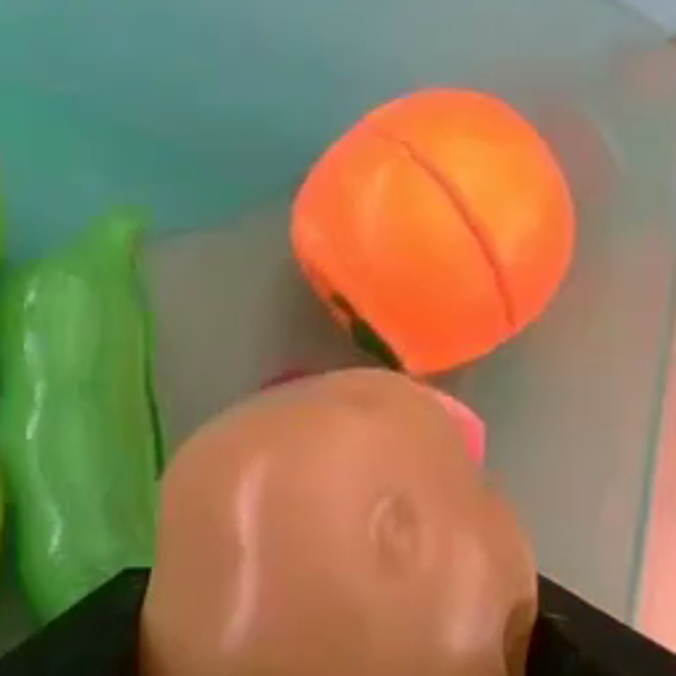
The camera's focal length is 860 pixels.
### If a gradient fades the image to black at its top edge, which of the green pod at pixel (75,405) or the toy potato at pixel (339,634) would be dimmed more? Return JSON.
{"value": "the green pod"}

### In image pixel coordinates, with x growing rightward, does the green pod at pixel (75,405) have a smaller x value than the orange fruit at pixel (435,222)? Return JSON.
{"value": "yes"}

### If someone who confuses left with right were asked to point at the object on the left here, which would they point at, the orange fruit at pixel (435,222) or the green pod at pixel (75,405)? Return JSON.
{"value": "the orange fruit"}

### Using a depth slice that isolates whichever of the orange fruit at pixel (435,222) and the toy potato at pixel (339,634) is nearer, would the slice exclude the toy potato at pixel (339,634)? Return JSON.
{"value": "no"}

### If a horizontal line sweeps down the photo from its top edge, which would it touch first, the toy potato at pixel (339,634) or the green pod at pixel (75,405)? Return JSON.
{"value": "the green pod"}

